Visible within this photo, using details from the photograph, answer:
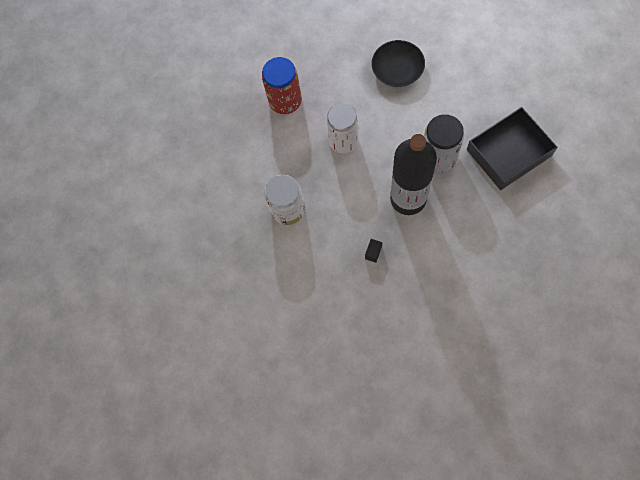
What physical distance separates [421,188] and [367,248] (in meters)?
0.20

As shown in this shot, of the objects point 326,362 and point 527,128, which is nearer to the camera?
point 326,362

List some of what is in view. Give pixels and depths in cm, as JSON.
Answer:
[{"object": "jar", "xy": [281, 85], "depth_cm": 154.3}, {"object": "tray", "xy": [511, 148], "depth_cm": 160.0}]

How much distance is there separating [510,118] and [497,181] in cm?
16.9

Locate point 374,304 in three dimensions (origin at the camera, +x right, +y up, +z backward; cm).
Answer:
(12.5, -14.8, -151.0)

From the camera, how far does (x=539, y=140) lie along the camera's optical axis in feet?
5.23

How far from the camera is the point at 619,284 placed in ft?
4.88

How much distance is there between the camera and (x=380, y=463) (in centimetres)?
140.5

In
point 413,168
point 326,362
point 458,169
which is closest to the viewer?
point 413,168

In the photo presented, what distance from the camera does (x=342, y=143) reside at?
156.9cm

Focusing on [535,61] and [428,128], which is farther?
[535,61]

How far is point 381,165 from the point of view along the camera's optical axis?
63.50 inches

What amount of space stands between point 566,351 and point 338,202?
2.031 feet

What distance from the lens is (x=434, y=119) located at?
4.867 ft

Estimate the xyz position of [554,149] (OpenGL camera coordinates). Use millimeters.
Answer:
(551, 213, -1543)

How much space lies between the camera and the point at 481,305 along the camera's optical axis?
1.49 metres

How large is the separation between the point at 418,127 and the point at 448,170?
0.14 metres

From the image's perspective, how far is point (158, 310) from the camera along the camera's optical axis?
60.61 inches
